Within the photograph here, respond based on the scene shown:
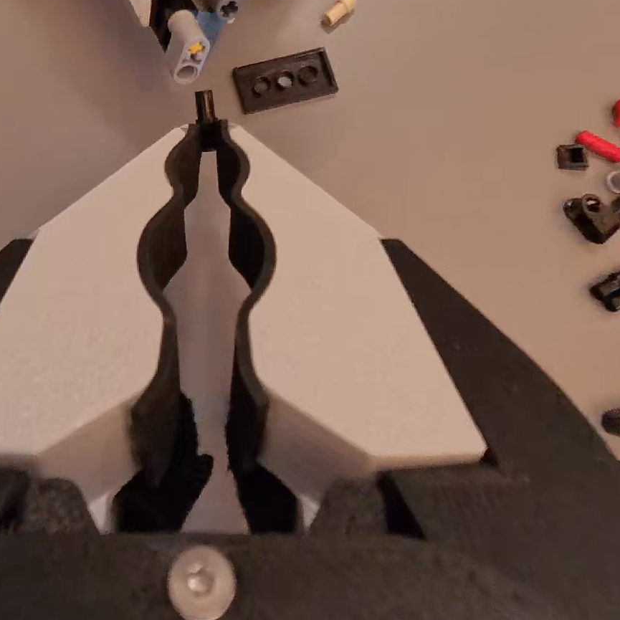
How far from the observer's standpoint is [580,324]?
0.202m

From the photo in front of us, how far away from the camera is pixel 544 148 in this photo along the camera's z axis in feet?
0.661

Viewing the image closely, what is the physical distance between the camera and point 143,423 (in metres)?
0.072

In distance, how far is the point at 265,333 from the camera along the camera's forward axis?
8.1 cm

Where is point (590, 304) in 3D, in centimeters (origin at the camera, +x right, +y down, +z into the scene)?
(8.5, -0.5, 20.3)

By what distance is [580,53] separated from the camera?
0.205 meters

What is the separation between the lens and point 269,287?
8.7 centimetres

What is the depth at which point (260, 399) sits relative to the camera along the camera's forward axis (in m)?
0.075

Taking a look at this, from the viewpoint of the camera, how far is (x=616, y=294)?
19.9cm
